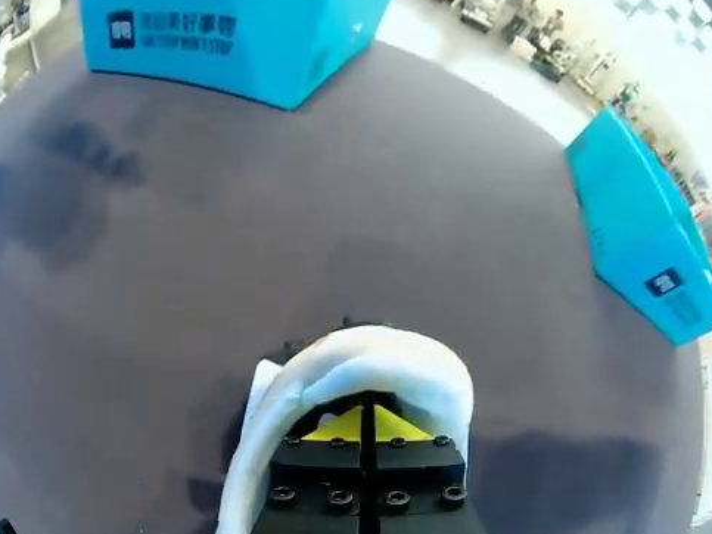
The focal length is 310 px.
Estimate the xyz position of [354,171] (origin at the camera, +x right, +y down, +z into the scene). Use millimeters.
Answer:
(-2, -84, 265)

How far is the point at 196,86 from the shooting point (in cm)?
27.2

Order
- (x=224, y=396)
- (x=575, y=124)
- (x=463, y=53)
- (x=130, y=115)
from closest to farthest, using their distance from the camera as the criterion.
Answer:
(x=224, y=396) → (x=130, y=115) → (x=463, y=53) → (x=575, y=124)

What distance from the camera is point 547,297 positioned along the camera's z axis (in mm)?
269

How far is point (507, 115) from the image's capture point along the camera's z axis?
448 mm

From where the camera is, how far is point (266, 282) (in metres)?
0.197

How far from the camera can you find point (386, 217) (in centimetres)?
25.0

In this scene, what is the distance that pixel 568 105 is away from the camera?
365.2 cm

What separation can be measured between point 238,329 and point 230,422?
0.186 ft

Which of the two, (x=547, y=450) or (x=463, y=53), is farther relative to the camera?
(x=463, y=53)

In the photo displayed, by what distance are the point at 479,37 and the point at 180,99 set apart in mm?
5596

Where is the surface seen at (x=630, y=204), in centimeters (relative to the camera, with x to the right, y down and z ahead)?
(35.1, -9.2, 28.0)

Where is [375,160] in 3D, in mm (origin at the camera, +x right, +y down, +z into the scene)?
(17, -101, 280)

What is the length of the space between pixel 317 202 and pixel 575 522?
1.259ft

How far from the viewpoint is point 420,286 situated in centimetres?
22.9

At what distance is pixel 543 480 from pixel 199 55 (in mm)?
515

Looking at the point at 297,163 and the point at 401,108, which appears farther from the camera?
the point at 401,108

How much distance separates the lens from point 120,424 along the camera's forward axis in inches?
5.02

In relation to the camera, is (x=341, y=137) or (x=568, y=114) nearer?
(x=341, y=137)

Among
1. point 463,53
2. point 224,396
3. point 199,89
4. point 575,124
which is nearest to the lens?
point 224,396

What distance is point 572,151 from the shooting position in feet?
1.448

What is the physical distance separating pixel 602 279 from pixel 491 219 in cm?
20.4

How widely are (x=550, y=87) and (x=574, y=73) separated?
1.696 m
